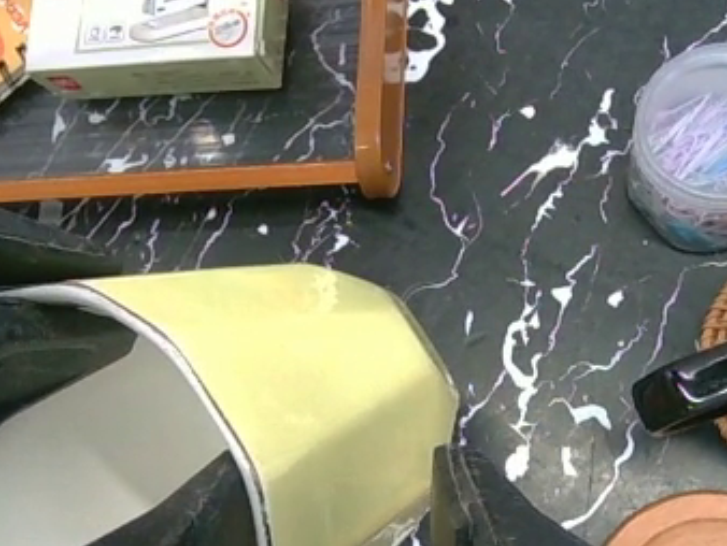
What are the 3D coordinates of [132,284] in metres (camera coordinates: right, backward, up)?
(-0.039, -0.146, -0.002)

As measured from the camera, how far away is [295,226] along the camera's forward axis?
380 mm

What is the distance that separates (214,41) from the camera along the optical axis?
0.366 meters

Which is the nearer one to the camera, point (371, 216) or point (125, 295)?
point (125, 295)

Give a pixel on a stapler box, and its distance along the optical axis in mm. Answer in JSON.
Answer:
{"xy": [155, 18], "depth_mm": 376}

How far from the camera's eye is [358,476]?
14.9 centimetres

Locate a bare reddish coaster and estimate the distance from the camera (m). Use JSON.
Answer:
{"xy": [715, 540], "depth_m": 0.294}

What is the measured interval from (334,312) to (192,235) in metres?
0.232

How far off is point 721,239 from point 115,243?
264 millimetres

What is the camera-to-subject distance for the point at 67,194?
0.381 metres

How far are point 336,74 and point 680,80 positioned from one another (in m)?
0.159

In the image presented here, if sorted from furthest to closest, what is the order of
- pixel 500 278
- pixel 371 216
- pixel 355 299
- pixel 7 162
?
1. pixel 7 162
2. pixel 371 216
3. pixel 500 278
4. pixel 355 299

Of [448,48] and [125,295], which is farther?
[448,48]

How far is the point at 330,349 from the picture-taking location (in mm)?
161

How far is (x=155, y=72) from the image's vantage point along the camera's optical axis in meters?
0.380

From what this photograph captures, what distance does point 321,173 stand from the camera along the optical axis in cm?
35.1

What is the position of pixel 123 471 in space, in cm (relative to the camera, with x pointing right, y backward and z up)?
(-5.3, -18.3, -4.4)

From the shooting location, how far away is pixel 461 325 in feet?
1.142
